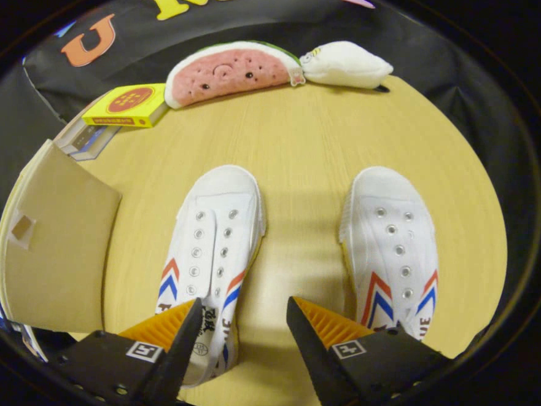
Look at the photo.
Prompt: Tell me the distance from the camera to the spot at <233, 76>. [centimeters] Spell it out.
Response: thirty-one centimetres

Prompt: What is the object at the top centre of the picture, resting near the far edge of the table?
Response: It is a plush pouch shaped like a slice of watermelon.

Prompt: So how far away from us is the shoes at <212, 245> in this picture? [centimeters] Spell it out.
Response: sixteen centimetres

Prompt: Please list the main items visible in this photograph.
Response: Two white shoes, a watermelon plush, a white plush item, a yellow box, a cardboard-coloured box, a table and gripper fingers.

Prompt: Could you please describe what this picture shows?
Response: The picture shows a pair of white canvas shoes with red and blue stripes on a light wooden table, with plush items and boxes around them and two gripper fingers in the foreground.

